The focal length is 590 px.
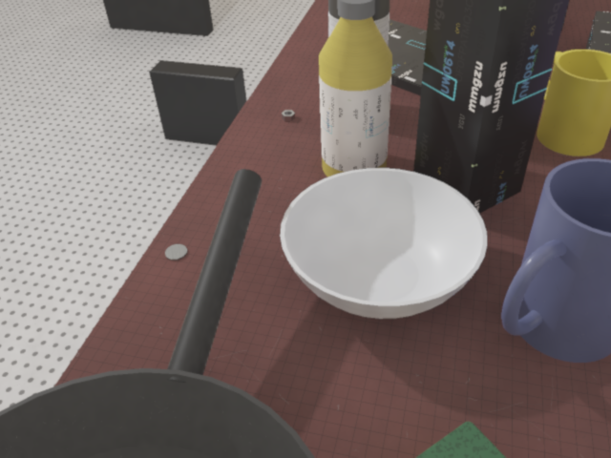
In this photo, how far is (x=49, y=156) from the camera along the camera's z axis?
1.978 meters

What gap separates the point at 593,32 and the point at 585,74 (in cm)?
13.6

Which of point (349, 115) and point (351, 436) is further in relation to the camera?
point (349, 115)

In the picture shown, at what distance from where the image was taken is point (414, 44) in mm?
749

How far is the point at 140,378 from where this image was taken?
354 millimetres

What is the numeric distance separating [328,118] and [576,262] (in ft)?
0.833

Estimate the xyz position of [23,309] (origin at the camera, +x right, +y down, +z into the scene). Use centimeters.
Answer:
(-69.4, 19.9, 147.1)

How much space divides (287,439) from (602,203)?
0.852ft

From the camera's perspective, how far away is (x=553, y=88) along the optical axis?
1.825 ft

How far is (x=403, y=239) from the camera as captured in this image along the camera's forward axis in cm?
48.5

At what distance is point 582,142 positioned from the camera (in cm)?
56.3

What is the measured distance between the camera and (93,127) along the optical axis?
2.103 m

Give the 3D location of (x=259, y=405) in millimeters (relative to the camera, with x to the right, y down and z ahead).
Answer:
(-26, 100, 332)

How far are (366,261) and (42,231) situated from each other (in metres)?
1.455

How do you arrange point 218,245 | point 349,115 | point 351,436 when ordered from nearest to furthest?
point 351,436 → point 218,245 → point 349,115

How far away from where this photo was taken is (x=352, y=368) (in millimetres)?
400

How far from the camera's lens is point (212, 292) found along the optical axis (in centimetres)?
38.6

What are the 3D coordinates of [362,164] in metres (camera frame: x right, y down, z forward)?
(0.052, -0.059, 0.538)

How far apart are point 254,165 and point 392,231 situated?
170 millimetres

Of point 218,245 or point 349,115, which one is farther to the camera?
point 349,115

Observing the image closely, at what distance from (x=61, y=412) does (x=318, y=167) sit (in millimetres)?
324

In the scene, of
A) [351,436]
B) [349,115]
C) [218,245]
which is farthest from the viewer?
[349,115]
